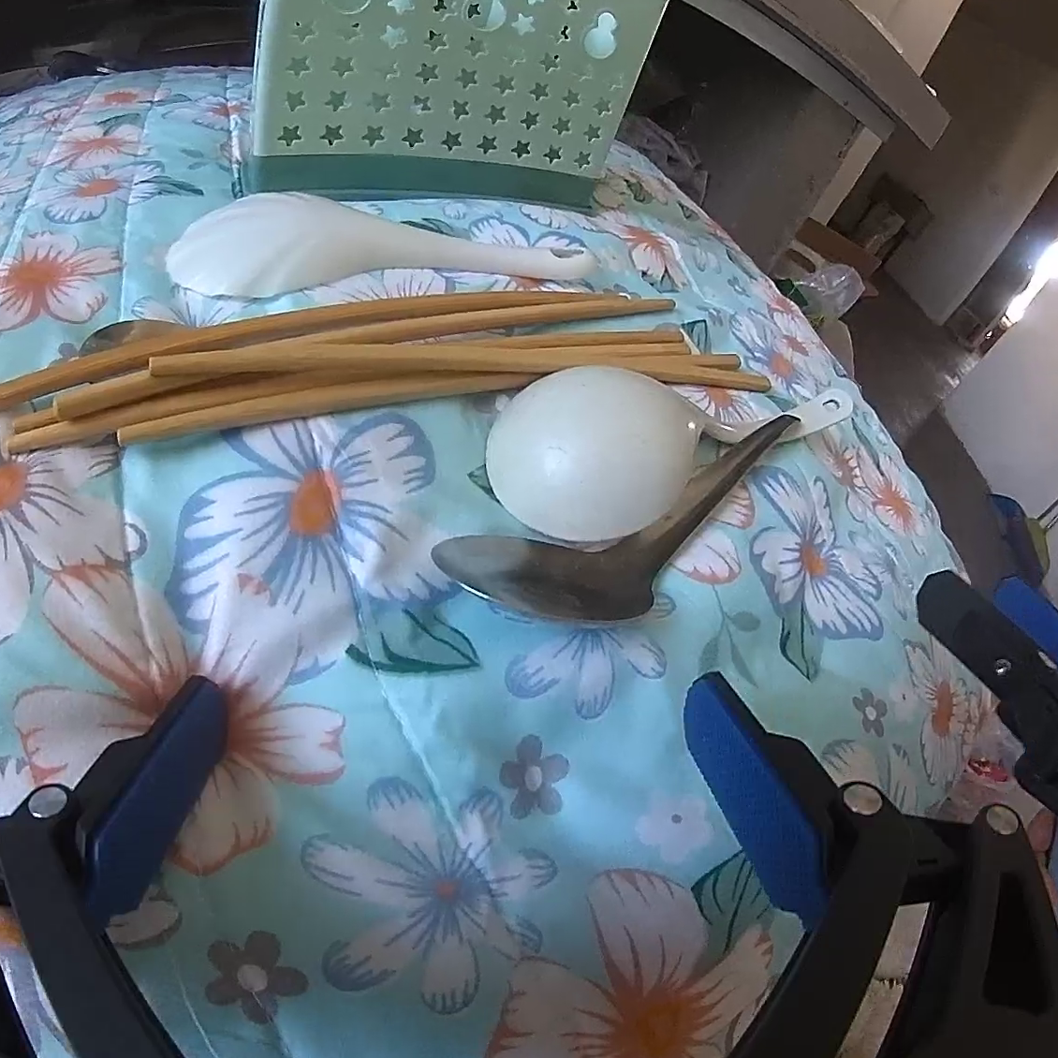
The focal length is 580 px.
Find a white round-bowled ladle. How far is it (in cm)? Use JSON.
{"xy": [585, 462], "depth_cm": 14.2}
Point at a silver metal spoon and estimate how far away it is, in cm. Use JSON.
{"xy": [548, 571], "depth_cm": 13.6}
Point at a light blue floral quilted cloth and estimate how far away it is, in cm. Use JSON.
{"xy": [360, 817], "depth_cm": 9.1}
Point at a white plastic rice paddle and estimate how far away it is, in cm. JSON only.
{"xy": [304, 242], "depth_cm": 17.9}
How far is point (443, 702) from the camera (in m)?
0.11
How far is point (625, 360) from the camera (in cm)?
19.3
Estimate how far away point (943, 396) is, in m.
2.11
